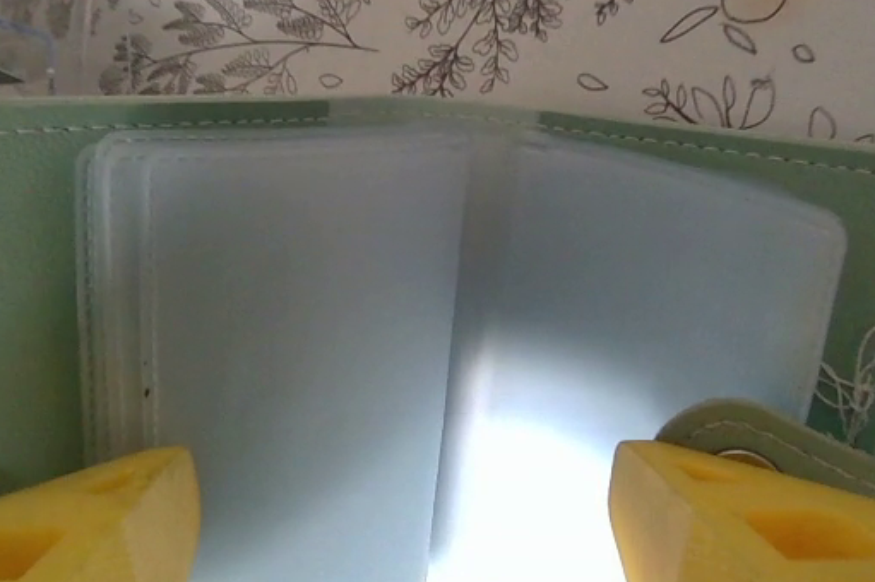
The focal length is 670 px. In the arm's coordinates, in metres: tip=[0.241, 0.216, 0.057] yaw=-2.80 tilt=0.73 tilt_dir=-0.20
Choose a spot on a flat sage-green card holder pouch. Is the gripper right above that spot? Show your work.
Flat sage-green card holder pouch: at (9, 273)
Spot straight below the gripper: (524, 399)
Error right in the image ≈ -0.032 m
Error up in the image ≈ 0.032 m
Image right, in the arm's axes = (cos(yaw), sin(yaw)) = (cos(-2.80), sin(-2.80)) = (-0.942, -0.335)
Image up, in the arm's axes = (-sin(yaw), cos(yaw)) = (0.335, -0.942)
Move = error right · image right + error up · image up = -0.032 · (-0.942, -0.335) + 0.032 · (0.335, -0.942) = (0.041, -0.019) m
New position = tip + move = (0.241, 0.216) + (0.041, -0.019) = (0.282, 0.197) m
Distance to move = √(0.041² + (-0.019)²) = 0.045 m
Lined up (within 0.02 m)? 0.045 ≥ 0.02, so no
